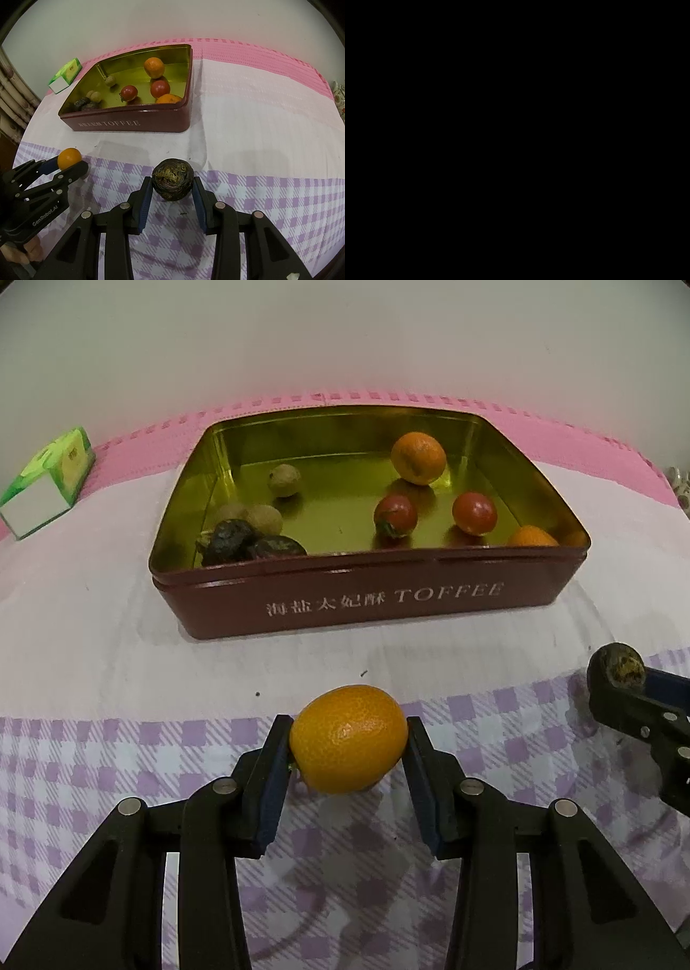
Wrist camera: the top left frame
the dark wrinkled round fruit seen at [172, 182] est. width (millimetres): 38
farther item, the tin seen at [134, 124] vs the dark wrinkled round fruit seen at [172, 182]: tin
the tin seen at [134, 124] distance from the dark wrinkled round fruit seen at [172, 182] (millimetres): 98
